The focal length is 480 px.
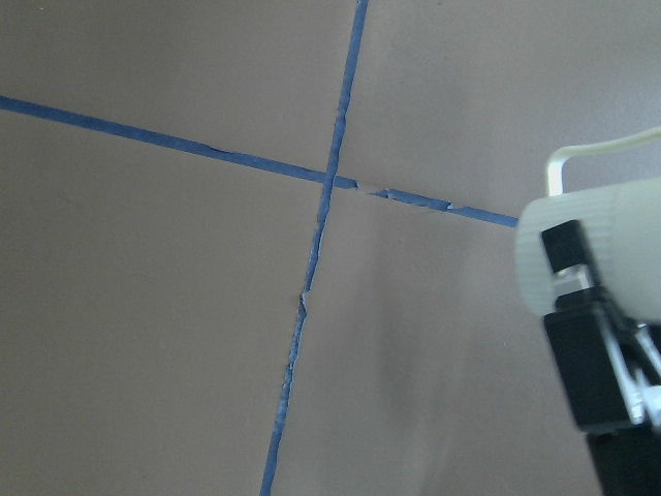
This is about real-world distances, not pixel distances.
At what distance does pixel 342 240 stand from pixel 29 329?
0.267 meters

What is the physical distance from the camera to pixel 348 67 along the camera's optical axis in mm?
437

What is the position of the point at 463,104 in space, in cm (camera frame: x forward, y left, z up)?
(46.8, -12.9, 14.2)

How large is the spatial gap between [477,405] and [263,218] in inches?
11.21

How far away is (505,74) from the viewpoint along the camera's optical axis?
478mm

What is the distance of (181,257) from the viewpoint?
40.7 centimetres

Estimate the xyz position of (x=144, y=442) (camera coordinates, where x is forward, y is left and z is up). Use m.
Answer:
(0.405, 0.158, -0.162)

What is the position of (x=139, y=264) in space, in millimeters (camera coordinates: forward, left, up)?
(398, 158, -11)

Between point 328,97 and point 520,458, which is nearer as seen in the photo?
point 328,97

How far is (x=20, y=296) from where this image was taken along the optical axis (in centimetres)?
37.7

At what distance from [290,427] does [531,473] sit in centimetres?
26.8

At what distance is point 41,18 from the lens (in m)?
0.373

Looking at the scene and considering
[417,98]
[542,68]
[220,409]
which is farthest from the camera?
[542,68]

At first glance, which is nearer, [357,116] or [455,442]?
[357,116]

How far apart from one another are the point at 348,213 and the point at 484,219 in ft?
0.466

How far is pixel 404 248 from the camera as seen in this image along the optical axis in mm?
458

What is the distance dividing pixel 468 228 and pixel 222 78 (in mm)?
268

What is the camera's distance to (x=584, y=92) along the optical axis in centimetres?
50.3

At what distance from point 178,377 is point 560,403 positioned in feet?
1.287

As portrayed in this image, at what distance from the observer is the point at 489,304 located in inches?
19.07

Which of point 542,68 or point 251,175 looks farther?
point 542,68

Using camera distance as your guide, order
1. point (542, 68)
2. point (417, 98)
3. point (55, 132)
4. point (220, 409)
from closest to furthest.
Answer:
1. point (55, 132)
2. point (220, 409)
3. point (417, 98)
4. point (542, 68)

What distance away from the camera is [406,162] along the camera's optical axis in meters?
0.455
